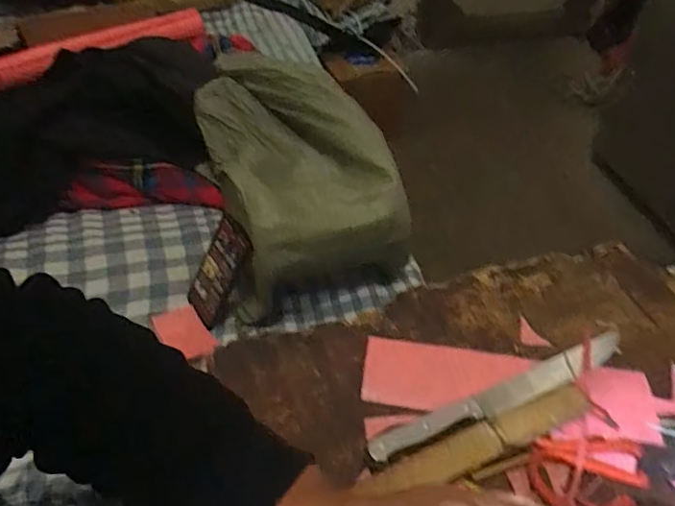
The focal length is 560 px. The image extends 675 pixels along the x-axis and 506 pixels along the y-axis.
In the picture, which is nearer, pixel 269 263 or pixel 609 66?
pixel 269 263

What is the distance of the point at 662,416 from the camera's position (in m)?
0.523

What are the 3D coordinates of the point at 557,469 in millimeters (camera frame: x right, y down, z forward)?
(186, 184, 482)

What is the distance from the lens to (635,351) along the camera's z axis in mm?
593

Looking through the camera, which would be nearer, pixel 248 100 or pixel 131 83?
pixel 248 100

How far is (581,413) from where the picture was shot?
51.5cm

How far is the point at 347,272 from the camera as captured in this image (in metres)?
0.853

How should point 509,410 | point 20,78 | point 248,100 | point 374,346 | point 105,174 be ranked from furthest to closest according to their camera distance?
point 20,78 > point 105,174 > point 248,100 > point 374,346 > point 509,410

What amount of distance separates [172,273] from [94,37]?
27.65 inches

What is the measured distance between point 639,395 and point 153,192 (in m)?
0.828

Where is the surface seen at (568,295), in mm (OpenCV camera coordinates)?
(252, 46, 619)

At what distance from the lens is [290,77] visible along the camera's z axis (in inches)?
35.75

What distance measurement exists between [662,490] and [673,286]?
25.0 centimetres

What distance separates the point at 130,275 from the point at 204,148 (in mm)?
264

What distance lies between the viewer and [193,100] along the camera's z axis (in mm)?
992

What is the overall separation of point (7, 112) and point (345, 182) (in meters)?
0.762

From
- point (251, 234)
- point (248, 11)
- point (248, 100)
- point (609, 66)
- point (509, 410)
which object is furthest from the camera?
point (609, 66)

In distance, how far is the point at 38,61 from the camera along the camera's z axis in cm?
117.5

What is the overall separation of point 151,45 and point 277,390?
2.934 feet

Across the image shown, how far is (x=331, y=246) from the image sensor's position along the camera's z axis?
0.768 m

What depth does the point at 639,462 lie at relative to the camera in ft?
1.609

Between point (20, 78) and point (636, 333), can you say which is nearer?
point (636, 333)

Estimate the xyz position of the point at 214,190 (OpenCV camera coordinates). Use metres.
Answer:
(-0.224, -0.113, 1.015)
